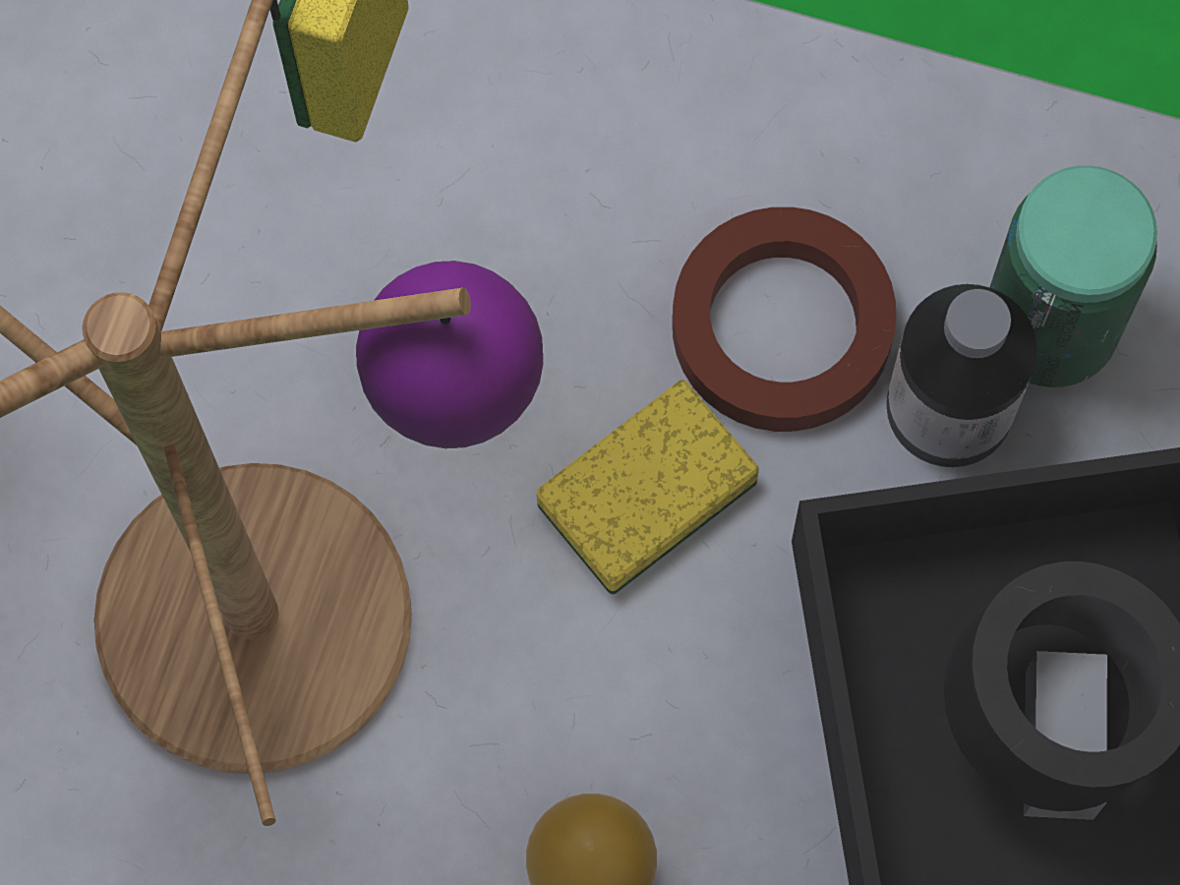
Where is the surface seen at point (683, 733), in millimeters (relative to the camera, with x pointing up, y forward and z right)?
(-144, 1561, 47)

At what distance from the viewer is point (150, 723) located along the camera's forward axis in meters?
1.551

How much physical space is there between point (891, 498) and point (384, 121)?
0.350m

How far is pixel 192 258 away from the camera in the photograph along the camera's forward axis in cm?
163.7

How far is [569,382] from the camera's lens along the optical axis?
1.615m

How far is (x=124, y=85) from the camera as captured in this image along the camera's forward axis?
1.666 m

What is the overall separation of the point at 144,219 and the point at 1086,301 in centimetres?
49.4

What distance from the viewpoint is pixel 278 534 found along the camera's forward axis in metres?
1.578

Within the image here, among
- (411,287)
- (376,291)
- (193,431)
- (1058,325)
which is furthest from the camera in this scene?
(376,291)

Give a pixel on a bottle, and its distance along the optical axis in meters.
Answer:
[960,375], 1.499 meters

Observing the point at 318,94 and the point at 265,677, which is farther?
the point at 265,677

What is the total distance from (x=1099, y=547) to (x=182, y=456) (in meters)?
0.527

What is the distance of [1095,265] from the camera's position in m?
1.483

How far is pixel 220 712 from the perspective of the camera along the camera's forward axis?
155.2 cm

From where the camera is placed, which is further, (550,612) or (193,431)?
(550,612)

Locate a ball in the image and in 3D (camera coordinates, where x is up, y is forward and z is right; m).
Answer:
[591, 844], at (-0.189, 1.481, 0.001)

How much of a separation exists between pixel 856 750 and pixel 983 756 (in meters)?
0.059

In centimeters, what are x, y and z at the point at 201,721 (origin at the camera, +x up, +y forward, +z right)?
(-13.7, 155.1, -19.1)

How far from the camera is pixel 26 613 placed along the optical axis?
5.190ft
